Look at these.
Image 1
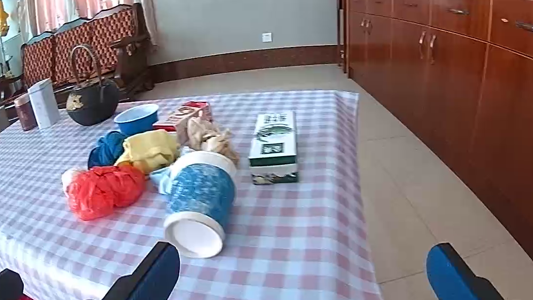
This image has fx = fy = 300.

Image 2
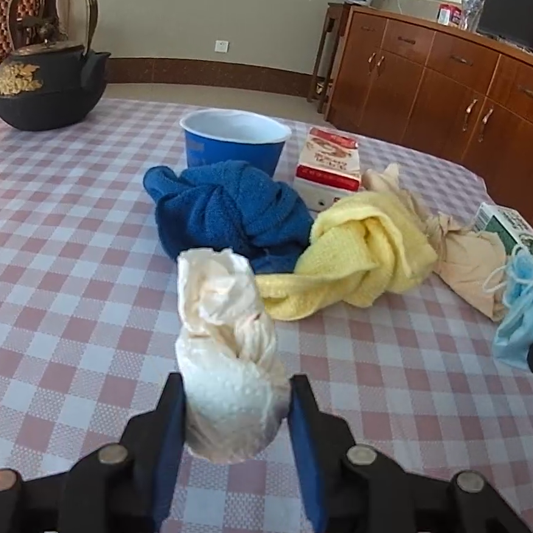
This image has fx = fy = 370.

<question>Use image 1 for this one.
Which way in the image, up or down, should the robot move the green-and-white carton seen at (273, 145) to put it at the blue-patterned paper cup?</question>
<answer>down</answer>
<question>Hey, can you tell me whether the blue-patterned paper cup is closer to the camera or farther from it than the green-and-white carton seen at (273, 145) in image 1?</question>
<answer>closer</answer>
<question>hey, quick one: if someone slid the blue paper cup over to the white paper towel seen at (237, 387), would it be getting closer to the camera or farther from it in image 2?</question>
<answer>closer</answer>
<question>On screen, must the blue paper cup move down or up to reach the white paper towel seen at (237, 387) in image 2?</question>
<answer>down</answer>
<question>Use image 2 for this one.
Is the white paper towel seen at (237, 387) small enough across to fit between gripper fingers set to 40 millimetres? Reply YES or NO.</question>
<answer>YES</answer>
